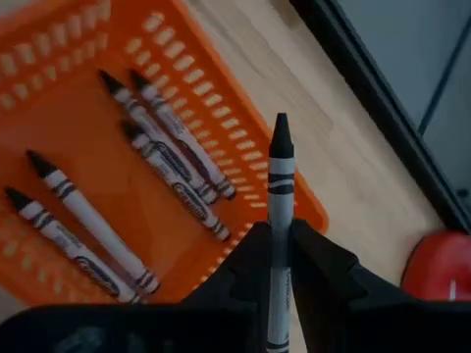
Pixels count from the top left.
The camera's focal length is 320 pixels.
My fingers need to get to the grey crayon at (279, 226). Left or right, up or down, forward or back, by how much each (millimetres)? 2 to the left; 9 up; 10 back
